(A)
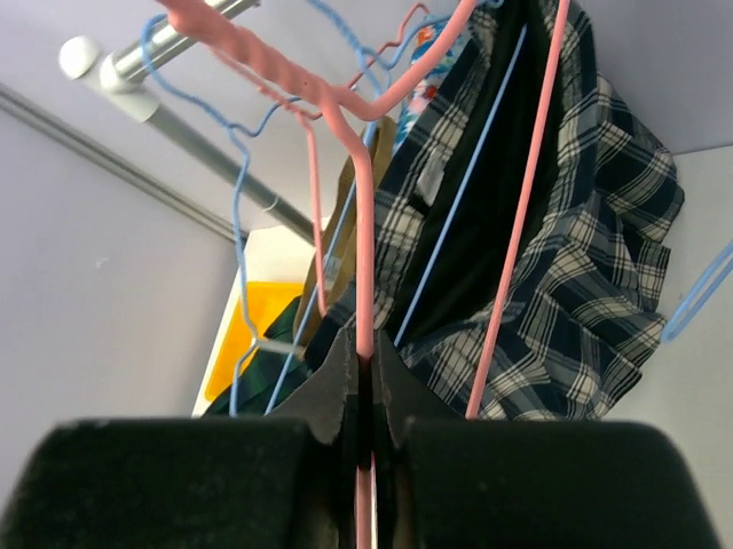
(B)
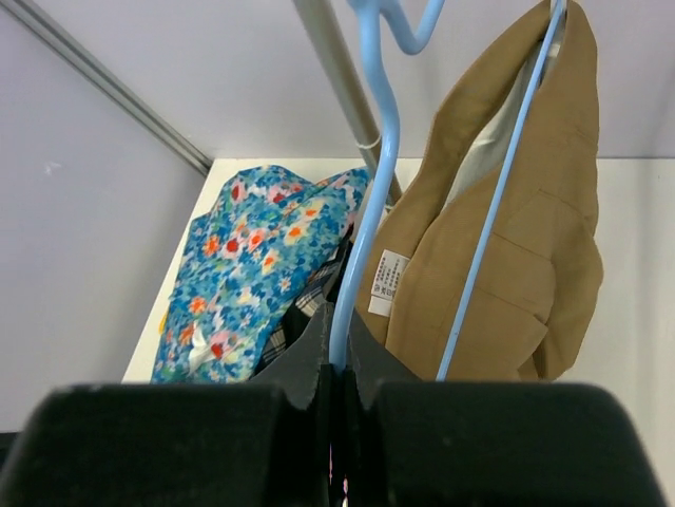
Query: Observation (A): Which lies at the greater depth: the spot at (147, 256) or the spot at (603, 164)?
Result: spot at (147, 256)
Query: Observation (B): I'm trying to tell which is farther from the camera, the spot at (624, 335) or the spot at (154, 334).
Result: spot at (154, 334)
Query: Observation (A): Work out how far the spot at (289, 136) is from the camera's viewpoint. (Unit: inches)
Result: 28.2
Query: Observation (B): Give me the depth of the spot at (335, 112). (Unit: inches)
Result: 26.9
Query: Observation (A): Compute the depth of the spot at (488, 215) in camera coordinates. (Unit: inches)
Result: 14.7
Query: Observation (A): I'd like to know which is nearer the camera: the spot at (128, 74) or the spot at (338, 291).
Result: spot at (128, 74)
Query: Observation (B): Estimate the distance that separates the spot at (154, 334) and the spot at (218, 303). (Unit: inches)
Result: 13.3
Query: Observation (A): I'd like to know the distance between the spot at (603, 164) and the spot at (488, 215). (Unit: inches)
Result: 7.5
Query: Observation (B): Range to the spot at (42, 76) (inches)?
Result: 26.4
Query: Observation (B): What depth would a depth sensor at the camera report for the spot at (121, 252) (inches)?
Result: 32.8
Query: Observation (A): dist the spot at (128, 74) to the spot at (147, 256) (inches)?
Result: 28.0
